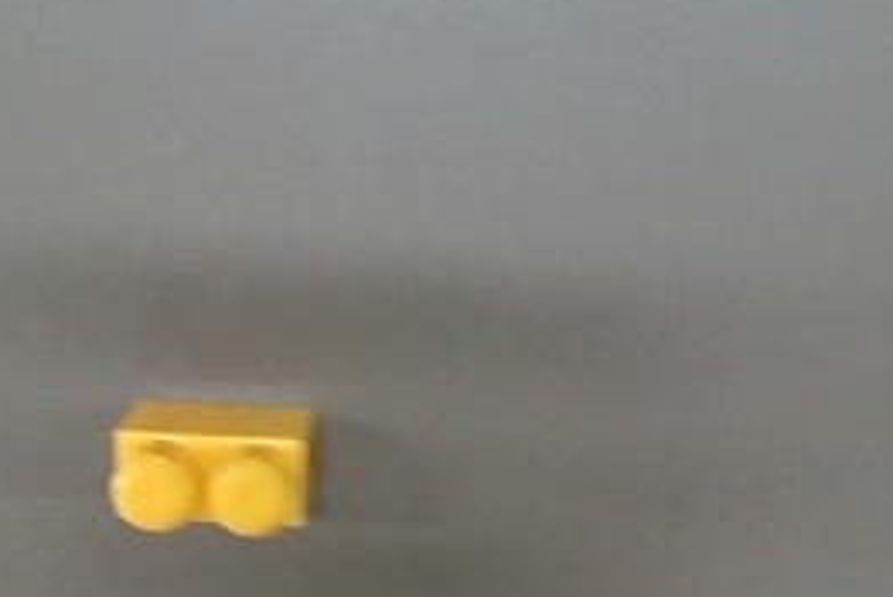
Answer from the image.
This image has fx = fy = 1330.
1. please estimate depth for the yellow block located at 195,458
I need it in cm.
44.4 centimetres
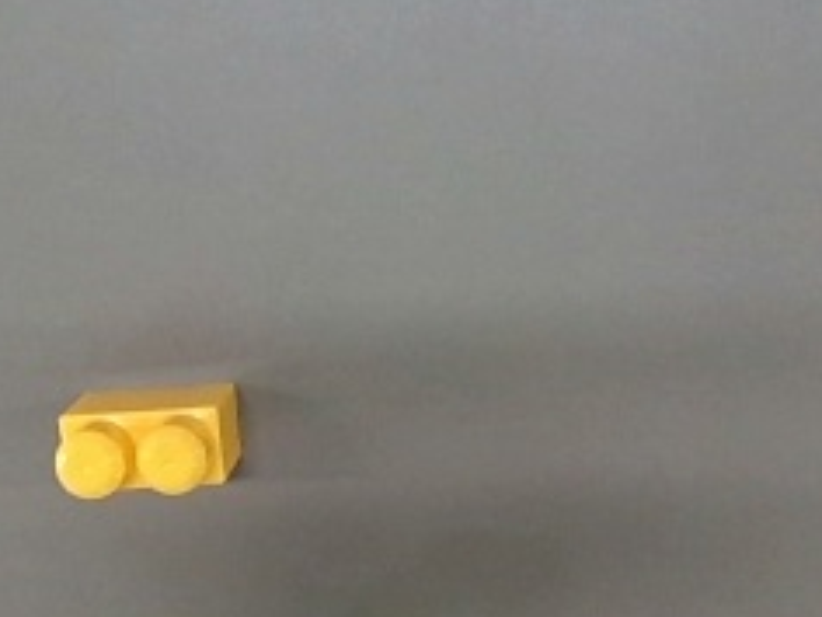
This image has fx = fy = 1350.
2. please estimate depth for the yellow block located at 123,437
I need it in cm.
51.7 centimetres
